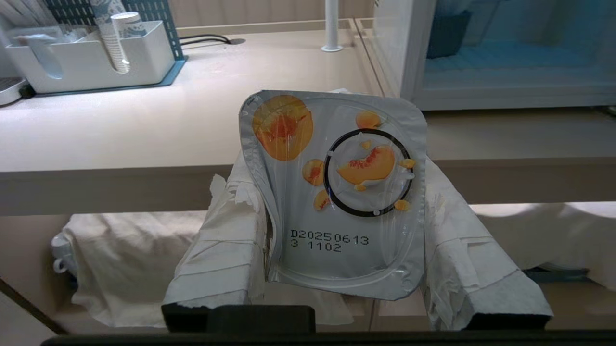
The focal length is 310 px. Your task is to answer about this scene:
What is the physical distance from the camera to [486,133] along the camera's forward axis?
48.7 centimetres

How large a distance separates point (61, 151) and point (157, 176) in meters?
0.181

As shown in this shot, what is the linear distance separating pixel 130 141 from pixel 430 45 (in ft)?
1.791

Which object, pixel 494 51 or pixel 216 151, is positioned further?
pixel 494 51

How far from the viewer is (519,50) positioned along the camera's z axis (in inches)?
23.67

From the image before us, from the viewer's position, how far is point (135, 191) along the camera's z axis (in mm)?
492

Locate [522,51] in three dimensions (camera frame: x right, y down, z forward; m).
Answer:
(0.404, -0.236, 0.595)

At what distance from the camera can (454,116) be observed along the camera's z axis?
1.736 feet

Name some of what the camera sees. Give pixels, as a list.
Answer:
- cup [337, 192]

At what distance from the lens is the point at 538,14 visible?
0.616 m

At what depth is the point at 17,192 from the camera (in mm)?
499

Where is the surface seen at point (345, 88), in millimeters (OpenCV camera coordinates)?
(72, -175, 634)

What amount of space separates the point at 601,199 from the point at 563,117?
14.3cm

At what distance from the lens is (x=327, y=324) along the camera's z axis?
0.771m

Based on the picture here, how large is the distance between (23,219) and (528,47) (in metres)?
1.149

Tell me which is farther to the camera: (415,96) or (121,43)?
(121,43)

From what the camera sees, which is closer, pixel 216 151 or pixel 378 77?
pixel 216 151

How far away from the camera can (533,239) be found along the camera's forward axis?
2.375 feet
